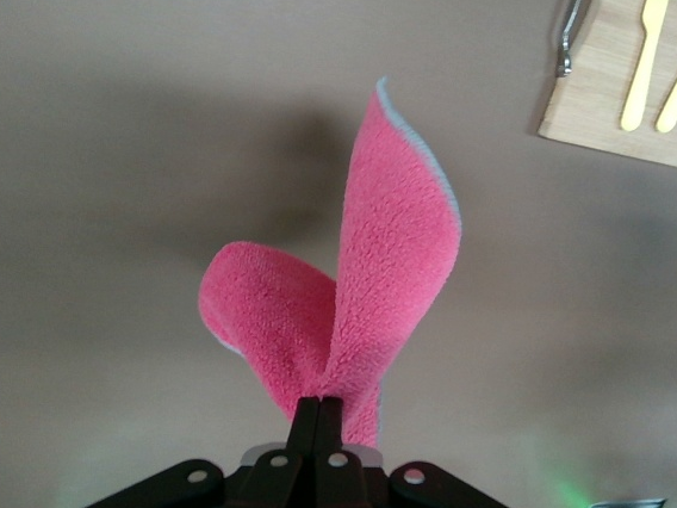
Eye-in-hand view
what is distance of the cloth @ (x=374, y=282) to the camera About 6.4 inches.
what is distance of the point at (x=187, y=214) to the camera About 17.3 inches.
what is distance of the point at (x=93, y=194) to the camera About 16.3 inches.
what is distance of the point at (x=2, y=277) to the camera About 16.9 inches.
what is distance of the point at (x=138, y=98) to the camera About 15.2 inches.
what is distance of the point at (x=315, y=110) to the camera About 16.6 inches.
